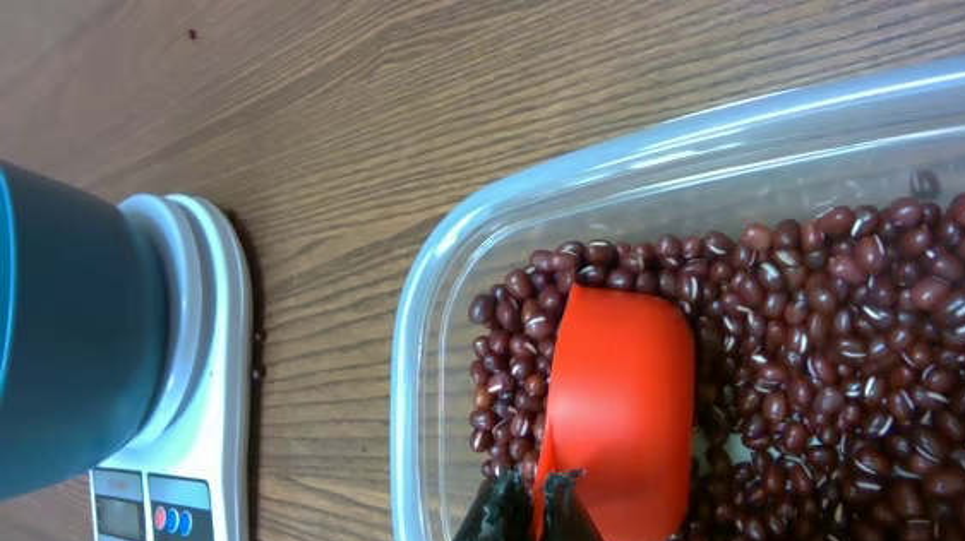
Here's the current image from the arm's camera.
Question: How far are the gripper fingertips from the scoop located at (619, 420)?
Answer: 2.9 cm

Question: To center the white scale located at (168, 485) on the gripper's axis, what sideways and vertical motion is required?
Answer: 20.3 cm to the left; 14.1 cm down

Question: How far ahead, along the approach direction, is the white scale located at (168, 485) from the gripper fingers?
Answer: 15.7 cm

